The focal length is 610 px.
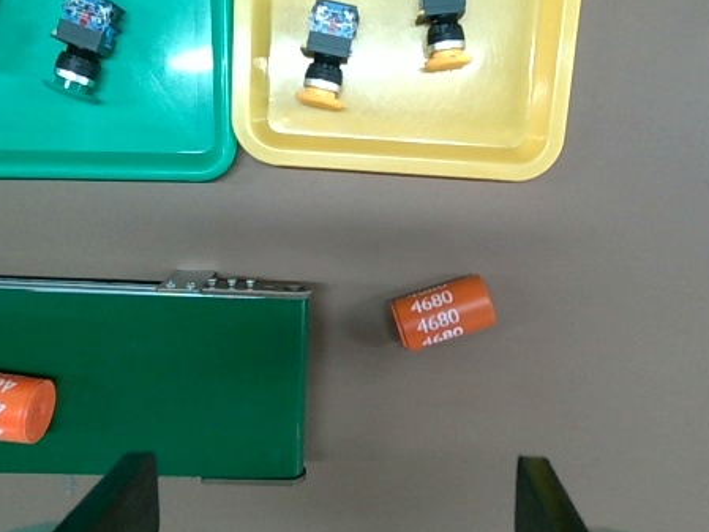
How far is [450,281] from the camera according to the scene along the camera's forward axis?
20.99 inches

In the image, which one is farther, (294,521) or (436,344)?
(294,521)

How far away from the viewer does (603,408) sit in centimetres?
56.2

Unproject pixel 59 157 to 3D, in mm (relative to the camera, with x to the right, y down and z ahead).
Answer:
(-236, -88, 496)

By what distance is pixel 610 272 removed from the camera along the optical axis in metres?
0.533

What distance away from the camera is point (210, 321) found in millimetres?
467

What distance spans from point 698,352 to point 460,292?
9.57 inches

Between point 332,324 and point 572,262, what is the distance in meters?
0.218

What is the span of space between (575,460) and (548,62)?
364mm

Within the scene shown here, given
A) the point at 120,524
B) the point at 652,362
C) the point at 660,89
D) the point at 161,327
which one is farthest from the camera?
the point at 652,362

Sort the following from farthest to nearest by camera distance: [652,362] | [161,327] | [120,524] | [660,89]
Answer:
[652,362] > [660,89] > [161,327] > [120,524]

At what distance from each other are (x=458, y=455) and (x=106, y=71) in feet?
1.482

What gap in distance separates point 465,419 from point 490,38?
33.5cm

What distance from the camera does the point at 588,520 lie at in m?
0.587

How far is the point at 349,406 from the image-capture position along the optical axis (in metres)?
0.558

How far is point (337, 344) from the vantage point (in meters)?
0.545

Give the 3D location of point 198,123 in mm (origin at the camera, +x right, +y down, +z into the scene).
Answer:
(-127, -116, 502)

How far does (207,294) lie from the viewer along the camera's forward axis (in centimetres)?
46.4

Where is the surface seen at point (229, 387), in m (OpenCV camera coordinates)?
(-0.096, 0.094, 0.480)

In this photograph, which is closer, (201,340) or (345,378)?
(201,340)

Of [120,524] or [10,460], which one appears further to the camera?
[10,460]

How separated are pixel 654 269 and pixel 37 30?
1.818ft

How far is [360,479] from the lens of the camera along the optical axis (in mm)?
574
